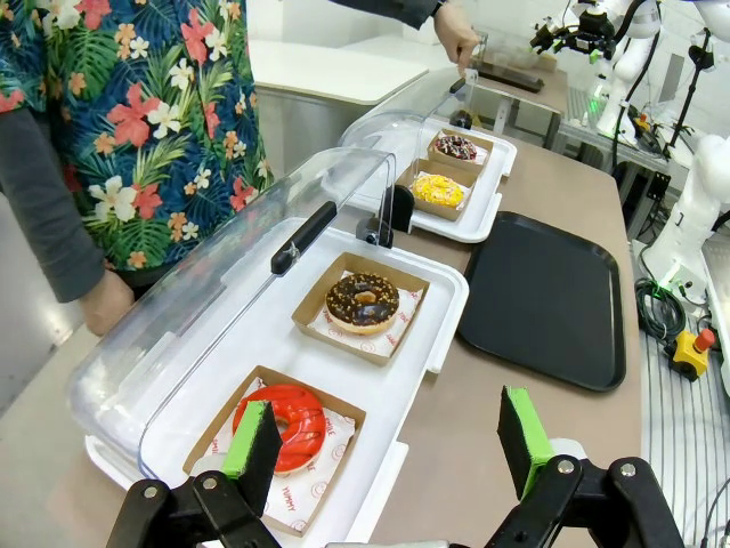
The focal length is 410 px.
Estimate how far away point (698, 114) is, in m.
2.01
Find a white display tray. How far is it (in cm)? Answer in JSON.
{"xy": [470, 228], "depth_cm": 69.3}
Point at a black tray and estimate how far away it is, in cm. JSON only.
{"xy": [543, 305], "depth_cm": 58.2}
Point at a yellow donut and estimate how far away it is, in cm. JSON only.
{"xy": [437, 188], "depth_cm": 72.7}
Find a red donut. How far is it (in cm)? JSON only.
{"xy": [294, 405], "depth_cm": 39.2}
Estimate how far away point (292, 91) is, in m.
1.23
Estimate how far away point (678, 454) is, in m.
0.54
